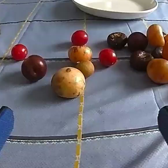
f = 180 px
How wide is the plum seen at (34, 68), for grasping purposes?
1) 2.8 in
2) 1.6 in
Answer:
2
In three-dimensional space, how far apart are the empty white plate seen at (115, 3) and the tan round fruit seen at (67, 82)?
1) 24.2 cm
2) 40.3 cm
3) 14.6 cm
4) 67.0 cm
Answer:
2
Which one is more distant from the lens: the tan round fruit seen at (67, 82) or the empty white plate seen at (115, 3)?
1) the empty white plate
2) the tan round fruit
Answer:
1
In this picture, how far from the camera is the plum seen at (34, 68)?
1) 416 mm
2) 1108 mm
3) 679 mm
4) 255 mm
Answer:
4
